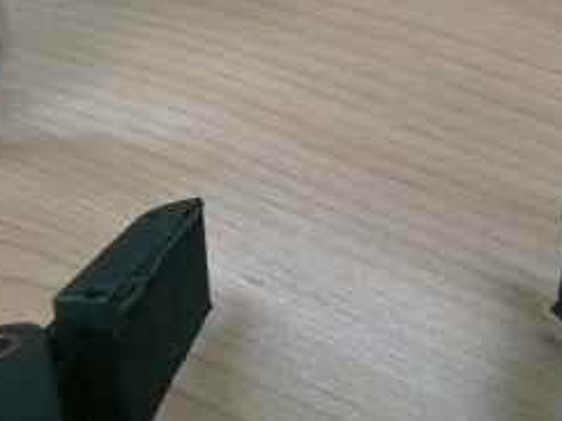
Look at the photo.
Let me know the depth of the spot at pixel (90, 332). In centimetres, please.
6.4 cm
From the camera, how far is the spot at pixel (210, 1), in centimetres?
16.3 cm
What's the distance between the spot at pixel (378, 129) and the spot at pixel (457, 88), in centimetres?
2.7 cm
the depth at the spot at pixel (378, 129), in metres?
0.132 m
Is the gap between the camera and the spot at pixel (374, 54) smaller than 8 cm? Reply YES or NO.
NO
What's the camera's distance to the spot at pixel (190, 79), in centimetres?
14.8 cm
